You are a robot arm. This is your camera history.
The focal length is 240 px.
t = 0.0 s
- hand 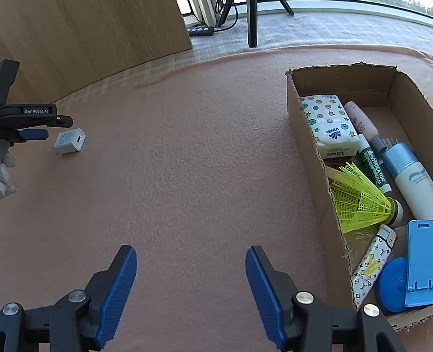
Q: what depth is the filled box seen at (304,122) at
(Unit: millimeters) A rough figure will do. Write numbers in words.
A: Two hundred four millimetres.
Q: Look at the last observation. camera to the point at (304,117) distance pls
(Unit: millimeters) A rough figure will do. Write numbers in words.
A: One hundred ninety-nine millimetres.
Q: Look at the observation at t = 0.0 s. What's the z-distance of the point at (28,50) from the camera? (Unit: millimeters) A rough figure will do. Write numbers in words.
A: Three hundred forty-two millimetres.
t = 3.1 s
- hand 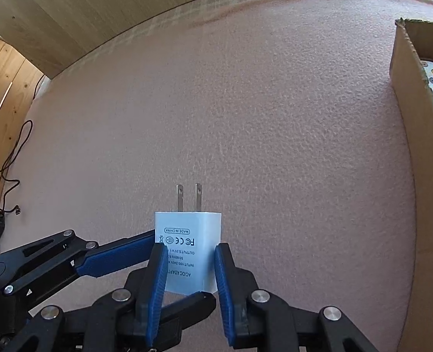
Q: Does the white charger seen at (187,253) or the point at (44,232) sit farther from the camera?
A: The point at (44,232).
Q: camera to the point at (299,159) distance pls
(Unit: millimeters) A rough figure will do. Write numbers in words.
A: One hundred seventy-seven millimetres.
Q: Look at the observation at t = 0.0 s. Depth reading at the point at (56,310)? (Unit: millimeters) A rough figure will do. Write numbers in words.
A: Fifty-six millimetres.
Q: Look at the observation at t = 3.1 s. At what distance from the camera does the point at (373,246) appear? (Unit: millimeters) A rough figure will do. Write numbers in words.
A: One hundred thirty-five millimetres.
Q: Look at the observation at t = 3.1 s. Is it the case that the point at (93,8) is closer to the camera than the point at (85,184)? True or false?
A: False.
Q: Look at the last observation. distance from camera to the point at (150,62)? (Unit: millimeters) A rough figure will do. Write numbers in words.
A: Two hundred ninety-seven millimetres.
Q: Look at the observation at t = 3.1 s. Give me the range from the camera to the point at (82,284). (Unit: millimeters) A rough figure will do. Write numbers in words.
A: Two hundred twenty-four millimetres.
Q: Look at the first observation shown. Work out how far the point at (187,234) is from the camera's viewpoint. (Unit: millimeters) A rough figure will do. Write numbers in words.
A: Two hundred thirty-five millimetres.
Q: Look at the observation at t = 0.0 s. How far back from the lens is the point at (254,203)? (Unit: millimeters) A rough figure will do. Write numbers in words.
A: Two hundred thirty-nine millimetres.
